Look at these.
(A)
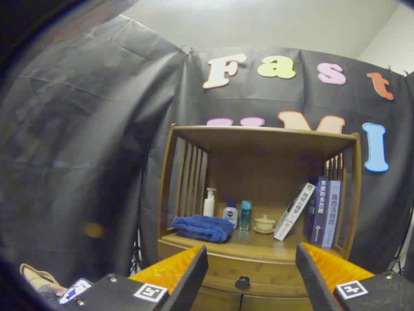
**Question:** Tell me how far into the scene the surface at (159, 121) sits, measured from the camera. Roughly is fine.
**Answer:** 1036 millimeters.

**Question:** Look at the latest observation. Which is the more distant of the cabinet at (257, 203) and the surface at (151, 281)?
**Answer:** The cabinet at (257, 203).

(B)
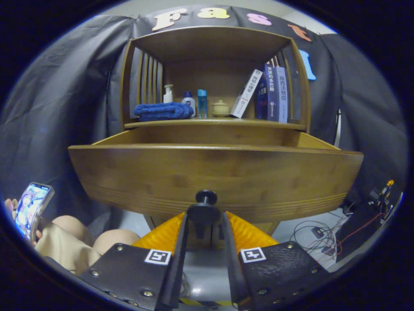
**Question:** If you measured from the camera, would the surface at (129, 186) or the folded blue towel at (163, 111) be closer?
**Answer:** The surface at (129, 186).

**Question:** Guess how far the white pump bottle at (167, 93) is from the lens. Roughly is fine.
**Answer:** 576 millimeters.

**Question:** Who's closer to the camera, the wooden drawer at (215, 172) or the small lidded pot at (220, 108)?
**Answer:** The wooden drawer.

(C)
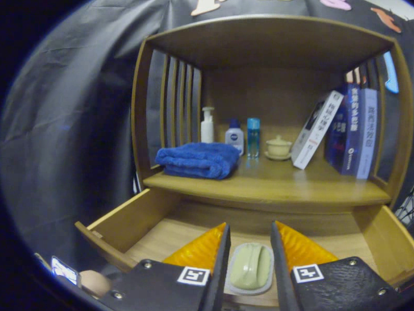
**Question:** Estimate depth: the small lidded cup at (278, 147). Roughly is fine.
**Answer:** 455 millimeters.

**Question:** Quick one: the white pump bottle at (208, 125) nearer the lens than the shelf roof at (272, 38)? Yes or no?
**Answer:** No.

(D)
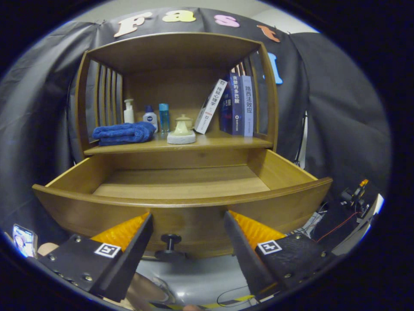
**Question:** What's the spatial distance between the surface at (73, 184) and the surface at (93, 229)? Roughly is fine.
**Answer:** 181 millimeters.

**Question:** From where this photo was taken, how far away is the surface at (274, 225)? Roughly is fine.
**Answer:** 164 millimeters.

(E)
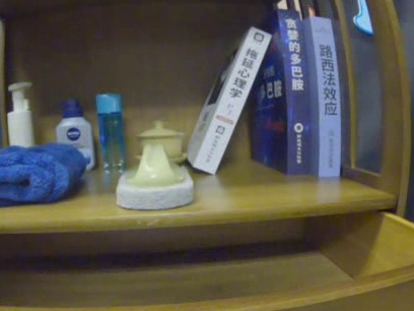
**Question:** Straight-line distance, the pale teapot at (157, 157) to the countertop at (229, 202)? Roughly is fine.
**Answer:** 84 millimeters.

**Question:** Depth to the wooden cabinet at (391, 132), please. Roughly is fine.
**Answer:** 322 millimeters.

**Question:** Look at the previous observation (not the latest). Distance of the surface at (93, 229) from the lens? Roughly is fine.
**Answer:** 122 millimeters.

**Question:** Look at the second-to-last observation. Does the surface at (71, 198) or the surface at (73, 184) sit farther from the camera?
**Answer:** The surface at (73, 184).

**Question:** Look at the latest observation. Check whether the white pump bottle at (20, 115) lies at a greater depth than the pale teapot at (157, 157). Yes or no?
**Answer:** Yes.

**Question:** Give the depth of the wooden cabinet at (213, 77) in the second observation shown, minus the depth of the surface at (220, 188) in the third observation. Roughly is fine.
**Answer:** 283 millimeters.

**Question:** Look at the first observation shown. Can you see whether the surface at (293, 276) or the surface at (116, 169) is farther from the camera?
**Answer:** The surface at (116, 169).

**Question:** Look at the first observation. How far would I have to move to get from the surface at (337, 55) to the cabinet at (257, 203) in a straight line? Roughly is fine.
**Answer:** 1334 millimeters.

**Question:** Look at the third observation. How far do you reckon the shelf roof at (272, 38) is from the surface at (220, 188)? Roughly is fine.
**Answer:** 406 millimeters.

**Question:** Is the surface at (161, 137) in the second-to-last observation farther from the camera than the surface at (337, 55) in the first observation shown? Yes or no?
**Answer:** No.

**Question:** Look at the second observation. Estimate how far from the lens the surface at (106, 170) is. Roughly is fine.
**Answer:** 169 millimeters.

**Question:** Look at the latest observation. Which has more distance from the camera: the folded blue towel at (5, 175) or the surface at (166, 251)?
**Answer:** The surface at (166, 251).

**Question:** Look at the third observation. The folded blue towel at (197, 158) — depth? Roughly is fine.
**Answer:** 362 millimeters.

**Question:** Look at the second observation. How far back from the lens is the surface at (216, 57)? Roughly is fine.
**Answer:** 533 millimeters.

